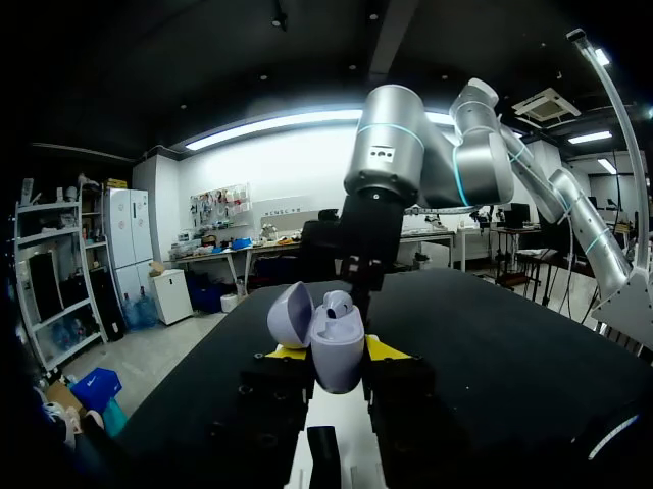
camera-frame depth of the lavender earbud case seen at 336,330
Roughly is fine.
Approximately 0.1m
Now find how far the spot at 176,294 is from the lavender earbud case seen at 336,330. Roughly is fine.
Approximately 2.8m
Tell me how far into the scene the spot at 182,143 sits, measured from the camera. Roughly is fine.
Approximately 2.4m
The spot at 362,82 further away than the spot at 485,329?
Yes
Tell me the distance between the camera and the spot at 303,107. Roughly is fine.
Approximately 2.4m
